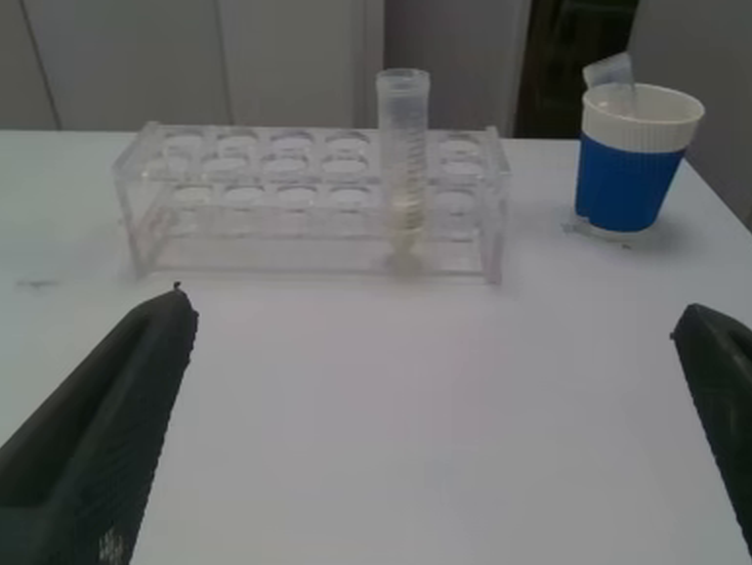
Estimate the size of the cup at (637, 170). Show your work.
True size ≈ 10.4 cm
Endpoints: (632, 235), (646, 84)
Apparent size = √((646 − 632)² + (235 − 84)²) = 152 px
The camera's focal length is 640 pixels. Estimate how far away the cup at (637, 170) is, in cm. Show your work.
Depth = focal length × true size ÷ apparent size = 640 × 10.4 ÷ 152 = 43.8 cm
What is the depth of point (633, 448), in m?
0.307
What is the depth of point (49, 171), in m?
0.537
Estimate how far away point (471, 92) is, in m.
1.212
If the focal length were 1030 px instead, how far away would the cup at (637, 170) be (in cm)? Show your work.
Depth = focal length × true size ÷ apparent size = 1030 × 10.4 ÷ 152 = 70.5 cm
